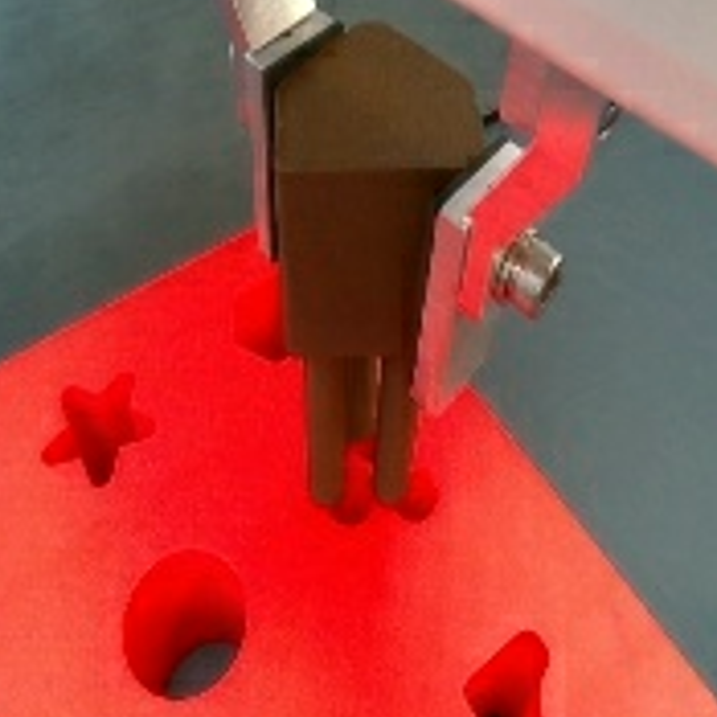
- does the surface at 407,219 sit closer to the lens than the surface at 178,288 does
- yes
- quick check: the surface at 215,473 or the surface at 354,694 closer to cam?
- the surface at 354,694
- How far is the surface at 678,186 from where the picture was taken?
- 37.2 centimeters
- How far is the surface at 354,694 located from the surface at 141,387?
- 11.0 centimeters
